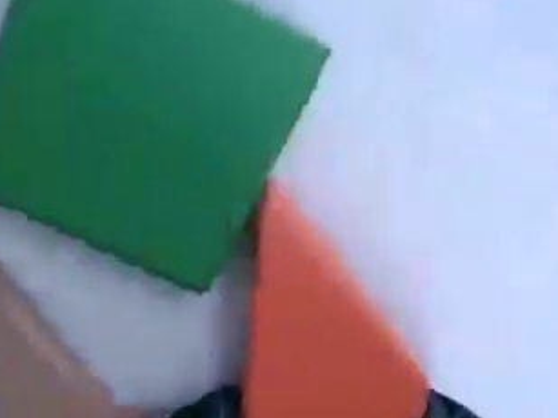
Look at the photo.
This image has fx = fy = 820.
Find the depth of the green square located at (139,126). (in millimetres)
99 mm
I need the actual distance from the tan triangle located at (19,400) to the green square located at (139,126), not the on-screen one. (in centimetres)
3.9 cm
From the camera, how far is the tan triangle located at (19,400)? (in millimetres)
106 mm
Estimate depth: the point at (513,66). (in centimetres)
10.4 cm
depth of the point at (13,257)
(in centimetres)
10.9 cm
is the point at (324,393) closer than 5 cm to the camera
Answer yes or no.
No
